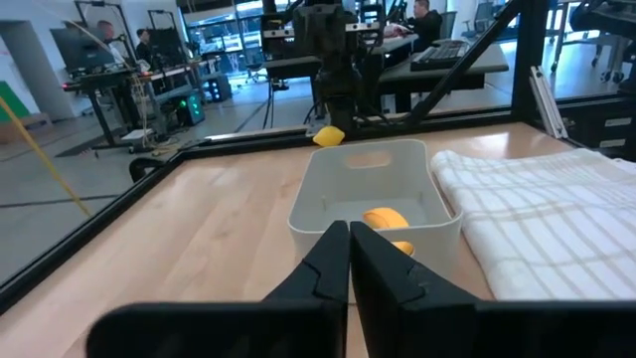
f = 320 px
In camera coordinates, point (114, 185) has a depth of 3.05 m.
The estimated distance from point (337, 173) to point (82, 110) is 5.76 m.
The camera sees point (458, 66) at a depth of 0.61 m.
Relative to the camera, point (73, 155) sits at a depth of 4.15 m.
